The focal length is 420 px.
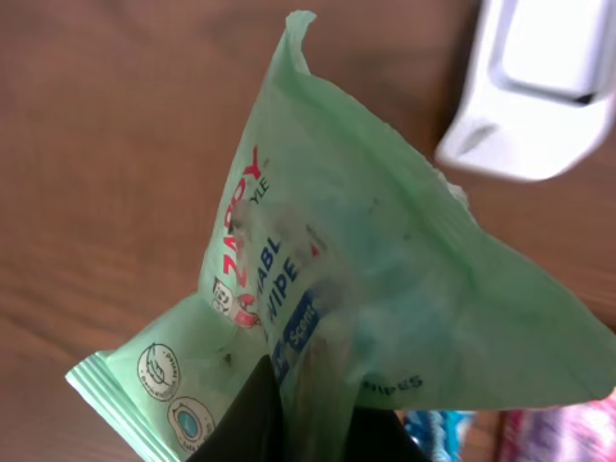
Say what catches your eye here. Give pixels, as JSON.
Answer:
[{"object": "green wipes packet", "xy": [365, 268]}]

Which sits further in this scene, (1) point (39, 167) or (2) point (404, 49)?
(2) point (404, 49)

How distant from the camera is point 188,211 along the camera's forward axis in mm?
264

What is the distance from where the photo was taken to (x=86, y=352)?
0.777 feet

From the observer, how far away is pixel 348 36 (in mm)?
311

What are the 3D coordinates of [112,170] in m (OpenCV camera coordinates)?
(-0.126, -0.039, 0.265)

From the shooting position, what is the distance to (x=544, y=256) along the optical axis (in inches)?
11.24

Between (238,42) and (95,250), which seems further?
(238,42)

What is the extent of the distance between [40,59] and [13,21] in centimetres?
3.7

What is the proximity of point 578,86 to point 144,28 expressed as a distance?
28.6 cm

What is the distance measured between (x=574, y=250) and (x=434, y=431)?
0.561 feet

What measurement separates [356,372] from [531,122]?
0.731ft

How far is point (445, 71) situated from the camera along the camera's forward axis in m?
0.31

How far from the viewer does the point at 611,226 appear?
298 mm

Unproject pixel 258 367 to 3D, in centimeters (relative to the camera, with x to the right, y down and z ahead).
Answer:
(-1.0, 2.8, 8.6)

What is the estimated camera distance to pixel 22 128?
0.27 m

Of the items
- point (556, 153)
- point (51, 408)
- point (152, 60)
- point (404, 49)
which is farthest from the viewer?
point (404, 49)

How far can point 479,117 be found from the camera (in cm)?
24.3
